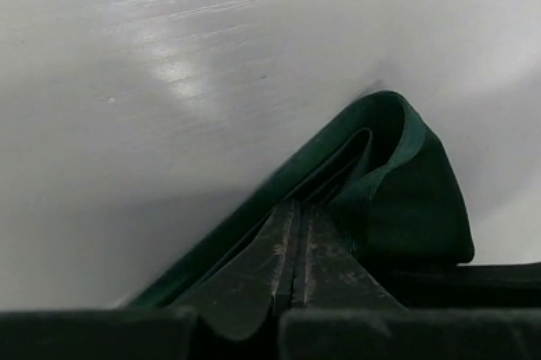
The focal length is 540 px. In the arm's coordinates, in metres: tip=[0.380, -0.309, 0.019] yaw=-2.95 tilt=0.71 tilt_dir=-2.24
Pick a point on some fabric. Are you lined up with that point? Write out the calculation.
Fabric: pixel (374, 166)
Spot straight below the gripper: (294, 204)
Error right in the image ≈ 0.020 m
Error up in the image ≈ 0.010 m
Image right, in the arm's axes = (cos(yaw), sin(yaw)) = (cos(-2.95), sin(-2.95)) = (-0.982, -0.190)
Image up, in the arm's axes = (-sin(yaw), cos(yaw)) = (0.190, -0.982)
Move = error right × image right + error up × image up = 0.020 × (-0.982, -0.190) + 0.010 × (0.190, -0.982) = (-0.018, -0.014) m
Goal = tip + move = (0.380, -0.309) + (-0.018, -0.014) = (0.362, -0.323) m
Length of the move = √((-0.018)² + (-0.014)²) = 0.023 m
Lined up (within 0.02 m)? 0.023 ≥ 0.02, so no
